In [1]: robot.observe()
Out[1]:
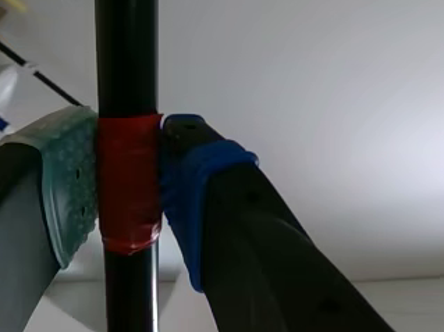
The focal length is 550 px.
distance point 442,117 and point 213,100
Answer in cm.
around 81 centimetres

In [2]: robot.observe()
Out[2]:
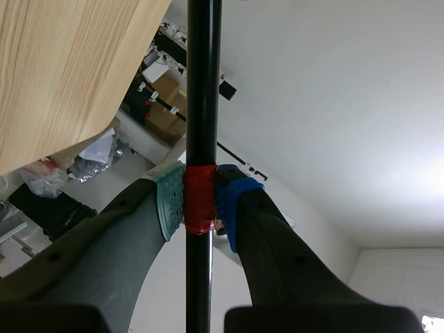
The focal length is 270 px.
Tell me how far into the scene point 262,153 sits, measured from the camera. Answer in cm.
around 232 centimetres

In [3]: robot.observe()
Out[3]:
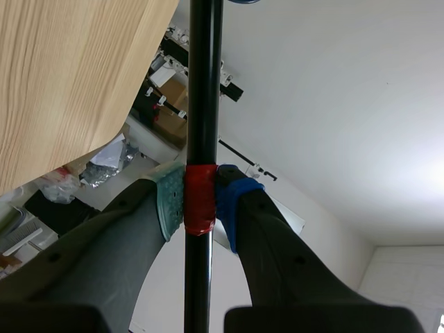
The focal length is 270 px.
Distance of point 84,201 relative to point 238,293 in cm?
around 152 centimetres

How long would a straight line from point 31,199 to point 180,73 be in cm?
around 148 centimetres

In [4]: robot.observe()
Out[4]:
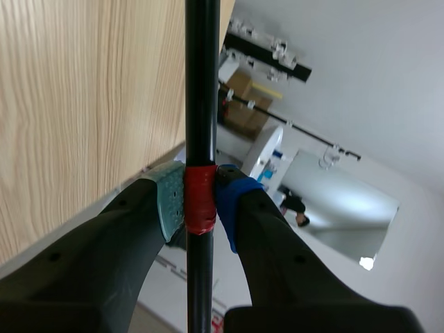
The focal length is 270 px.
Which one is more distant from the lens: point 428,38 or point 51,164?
point 428,38

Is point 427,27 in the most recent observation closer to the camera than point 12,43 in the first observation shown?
yes

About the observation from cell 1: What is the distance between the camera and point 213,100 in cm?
around 208 centimetres

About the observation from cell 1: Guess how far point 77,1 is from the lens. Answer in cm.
around 197 centimetres

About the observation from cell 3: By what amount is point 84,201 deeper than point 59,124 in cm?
around 189 centimetres

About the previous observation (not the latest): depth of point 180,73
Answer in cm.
around 212 centimetres

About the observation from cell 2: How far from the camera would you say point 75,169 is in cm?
around 184 centimetres

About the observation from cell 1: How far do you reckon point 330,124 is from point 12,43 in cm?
around 148 centimetres

